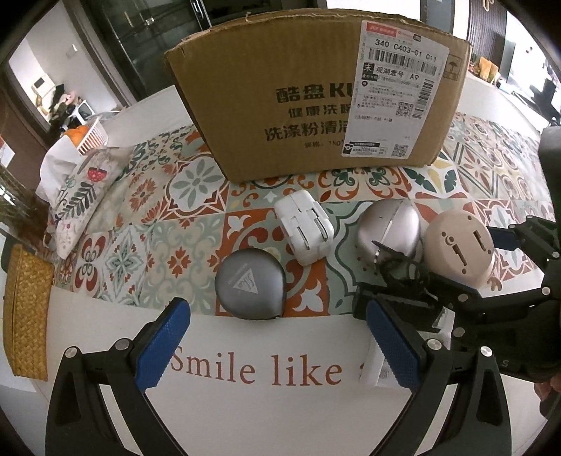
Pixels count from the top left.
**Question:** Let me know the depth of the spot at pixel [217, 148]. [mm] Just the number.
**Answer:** 173

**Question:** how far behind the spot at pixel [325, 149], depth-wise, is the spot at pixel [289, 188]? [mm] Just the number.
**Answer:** 32

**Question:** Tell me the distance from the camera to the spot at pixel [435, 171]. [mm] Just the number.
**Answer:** 193

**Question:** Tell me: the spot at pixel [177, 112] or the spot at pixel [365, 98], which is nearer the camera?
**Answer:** spot at pixel [365, 98]

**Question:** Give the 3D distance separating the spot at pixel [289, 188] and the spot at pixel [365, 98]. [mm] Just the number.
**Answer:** 115

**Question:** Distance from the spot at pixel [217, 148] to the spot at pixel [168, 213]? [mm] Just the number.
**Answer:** 108

